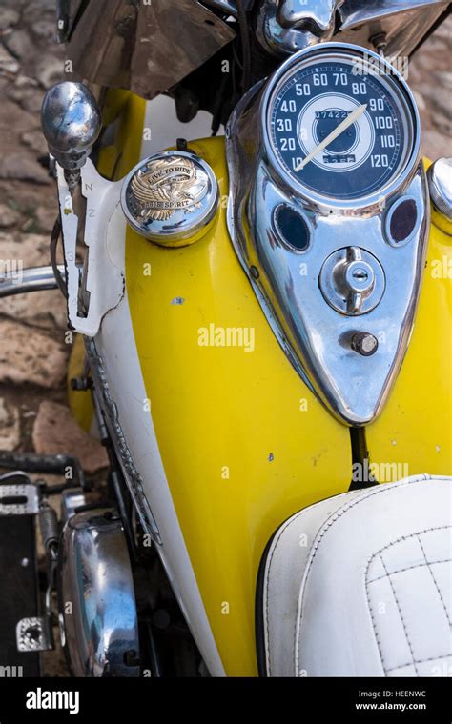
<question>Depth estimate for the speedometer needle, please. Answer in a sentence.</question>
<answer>It's about 1.070 m away.</answer>
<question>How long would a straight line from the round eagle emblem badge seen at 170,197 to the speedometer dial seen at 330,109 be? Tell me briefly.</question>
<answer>Close to 0.141 m.</answer>
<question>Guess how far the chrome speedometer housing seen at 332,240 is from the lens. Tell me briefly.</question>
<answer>Roughly 1.051 m from the viewpoint.</answer>
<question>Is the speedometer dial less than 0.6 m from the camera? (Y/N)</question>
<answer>N.</answer>
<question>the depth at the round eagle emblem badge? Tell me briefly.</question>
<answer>Approximately 1.061 m.</answer>
